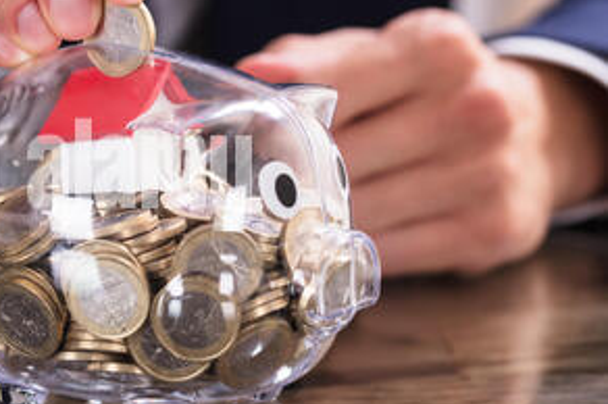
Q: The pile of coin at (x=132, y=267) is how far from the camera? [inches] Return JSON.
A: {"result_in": 14.6}
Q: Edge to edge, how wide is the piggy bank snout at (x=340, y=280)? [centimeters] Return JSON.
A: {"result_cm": 2.7}
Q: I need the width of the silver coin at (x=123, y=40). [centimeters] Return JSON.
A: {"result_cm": 2.1}
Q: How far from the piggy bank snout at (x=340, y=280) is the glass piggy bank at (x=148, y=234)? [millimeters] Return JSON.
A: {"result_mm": 53}
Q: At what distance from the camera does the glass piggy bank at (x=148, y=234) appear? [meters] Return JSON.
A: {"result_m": 0.371}
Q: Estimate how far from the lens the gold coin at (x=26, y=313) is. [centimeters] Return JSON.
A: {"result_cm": 38.1}
